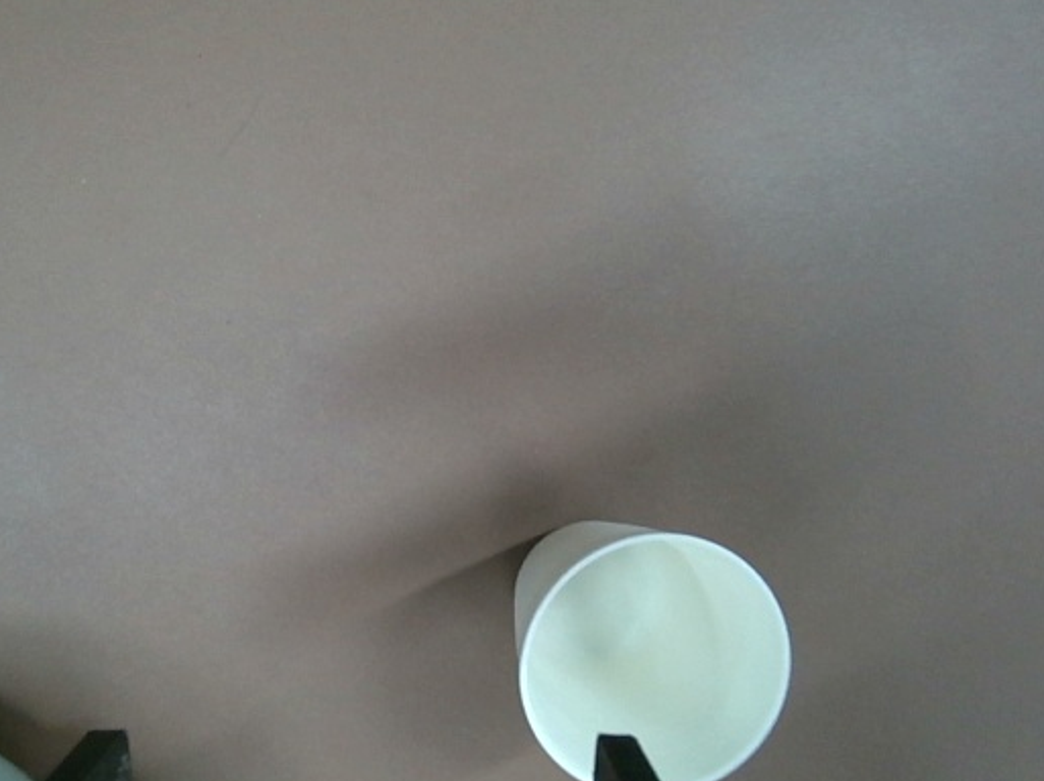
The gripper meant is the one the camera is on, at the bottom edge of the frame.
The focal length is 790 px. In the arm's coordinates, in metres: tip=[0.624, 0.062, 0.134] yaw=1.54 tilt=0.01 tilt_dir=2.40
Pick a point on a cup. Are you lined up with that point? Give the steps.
Cup: at (652, 631)
Going straight down, the gripper lands at: (382, 612)
Gap right in the picture ≈ 0.100 m
Gap up in the picture ≈ -0.006 m
Picture right, in the arm's axes = (cos(yaw), sin(yaw)) = (cos(1.54), sin(1.54)) = (0.031, 1.000)
Picture up, in the arm's axes = (-sin(yaw), cos(yaw)) = (-1.000, 0.031)
Move = gap right · picture right + gap up · picture up = 0.100 · (0.031, 1.000) + (-0.006) · (-1.000, 0.031) = (0.009, 0.100) m
Goal = tip + move = (0.624, 0.062) + (0.009, 0.100) = (0.633, 0.162) m
Distance to move = √(0.009² + 0.100²) = 0.100 m
Lined up (within 0.02 m)? 0.100 ≥ 0.02, so no
